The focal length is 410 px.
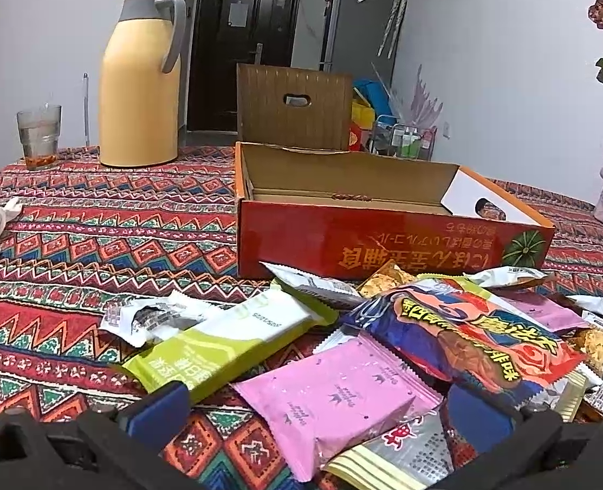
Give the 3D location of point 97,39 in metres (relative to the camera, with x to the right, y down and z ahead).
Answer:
(-1.407, -1.451, 2.285)

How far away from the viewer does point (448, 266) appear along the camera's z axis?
1.211ft

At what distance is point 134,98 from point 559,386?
0.652 m

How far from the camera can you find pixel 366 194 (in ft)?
1.868

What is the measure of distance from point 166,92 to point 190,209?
261mm

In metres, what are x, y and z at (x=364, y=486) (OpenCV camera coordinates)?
(0.026, 0.102, 0.148)

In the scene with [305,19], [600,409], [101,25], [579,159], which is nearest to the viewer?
[600,409]

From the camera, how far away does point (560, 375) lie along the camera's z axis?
161mm

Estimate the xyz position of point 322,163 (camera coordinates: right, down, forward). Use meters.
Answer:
(0.028, -0.111, 0.539)

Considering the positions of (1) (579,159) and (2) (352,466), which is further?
(1) (579,159)

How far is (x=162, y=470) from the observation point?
0.066m

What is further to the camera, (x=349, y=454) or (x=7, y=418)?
(x=349, y=454)

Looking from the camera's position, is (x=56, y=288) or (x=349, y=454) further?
(x=56, y=288)

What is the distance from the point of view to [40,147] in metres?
0.585

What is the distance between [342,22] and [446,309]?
3.128 m

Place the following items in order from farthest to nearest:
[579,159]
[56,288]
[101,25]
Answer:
[101,25]
[579,159]
[56,288]

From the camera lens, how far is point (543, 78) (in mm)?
1188

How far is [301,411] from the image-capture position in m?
0.194

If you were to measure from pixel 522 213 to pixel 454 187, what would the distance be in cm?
15.2

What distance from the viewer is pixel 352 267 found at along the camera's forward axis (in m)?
0.353

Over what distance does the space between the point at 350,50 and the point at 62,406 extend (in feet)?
10.497

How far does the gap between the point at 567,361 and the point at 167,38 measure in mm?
652

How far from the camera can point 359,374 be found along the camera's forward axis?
0.216m
